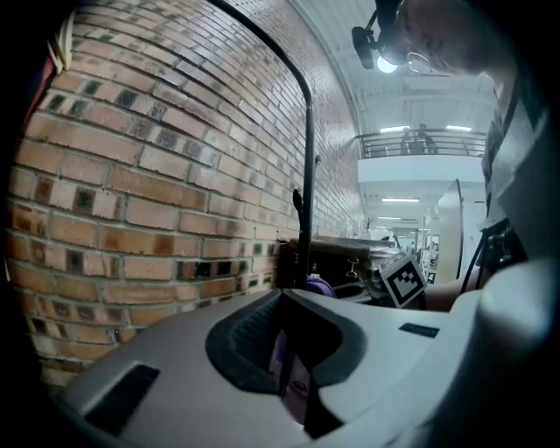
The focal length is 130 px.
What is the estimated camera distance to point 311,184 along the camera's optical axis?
280mm

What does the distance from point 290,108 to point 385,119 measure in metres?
5.591

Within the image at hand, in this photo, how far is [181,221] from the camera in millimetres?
280

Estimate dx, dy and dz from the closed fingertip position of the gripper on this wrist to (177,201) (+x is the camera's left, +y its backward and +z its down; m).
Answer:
(0.256, -0.158, -0.106)

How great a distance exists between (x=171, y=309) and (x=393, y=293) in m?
0.483

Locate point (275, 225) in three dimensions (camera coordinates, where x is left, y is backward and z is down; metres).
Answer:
(0.023, -0.557, 0.007)

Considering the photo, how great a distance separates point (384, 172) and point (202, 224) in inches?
155.51

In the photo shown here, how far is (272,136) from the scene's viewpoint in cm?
51.0

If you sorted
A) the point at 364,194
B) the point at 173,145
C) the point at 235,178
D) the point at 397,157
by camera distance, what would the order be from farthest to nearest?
the point at 364,194 → the point at 397,157 → the point at 235,178 → the point at 173,145

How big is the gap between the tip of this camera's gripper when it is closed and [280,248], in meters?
0.486

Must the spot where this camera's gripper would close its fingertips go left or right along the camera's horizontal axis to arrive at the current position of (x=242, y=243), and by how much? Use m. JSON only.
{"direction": "left", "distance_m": 0.135}

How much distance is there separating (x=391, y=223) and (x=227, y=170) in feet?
20.687

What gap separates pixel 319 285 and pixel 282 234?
1.179 feet

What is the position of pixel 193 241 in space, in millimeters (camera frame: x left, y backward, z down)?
(225, -305, 47)

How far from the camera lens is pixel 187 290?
289 millimetres

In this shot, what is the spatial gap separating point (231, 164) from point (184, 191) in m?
0.166

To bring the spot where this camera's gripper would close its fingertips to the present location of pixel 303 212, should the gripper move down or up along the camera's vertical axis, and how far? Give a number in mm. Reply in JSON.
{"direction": "up", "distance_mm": 78}

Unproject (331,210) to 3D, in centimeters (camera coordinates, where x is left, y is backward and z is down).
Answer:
(-46.4, -116.7, -12.2)

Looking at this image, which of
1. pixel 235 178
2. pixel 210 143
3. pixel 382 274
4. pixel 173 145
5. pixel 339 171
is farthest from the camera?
pixel 339 171

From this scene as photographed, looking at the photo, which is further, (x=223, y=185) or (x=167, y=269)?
(x=223, y=185)

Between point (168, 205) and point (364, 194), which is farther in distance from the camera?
point (364, 194)

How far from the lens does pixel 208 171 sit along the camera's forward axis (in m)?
0.324

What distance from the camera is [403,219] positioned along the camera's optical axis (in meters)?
4.189

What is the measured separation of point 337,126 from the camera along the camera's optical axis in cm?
143.5

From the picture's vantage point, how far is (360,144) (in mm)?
3271

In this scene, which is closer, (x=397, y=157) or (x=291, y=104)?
(x=291, y=104)

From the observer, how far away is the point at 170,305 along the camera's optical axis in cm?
24.8
